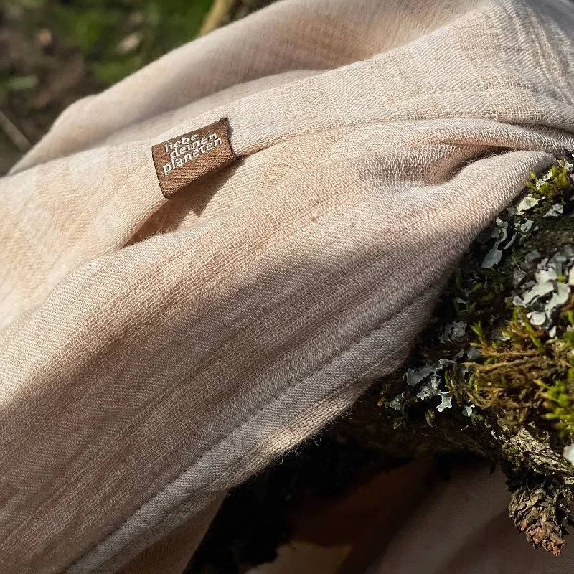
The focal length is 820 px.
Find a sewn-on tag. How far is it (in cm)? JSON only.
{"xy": [191, 156], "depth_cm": 24.6}
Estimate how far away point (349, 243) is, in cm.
21.9
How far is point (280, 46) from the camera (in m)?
0.299
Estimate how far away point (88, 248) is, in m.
0.261
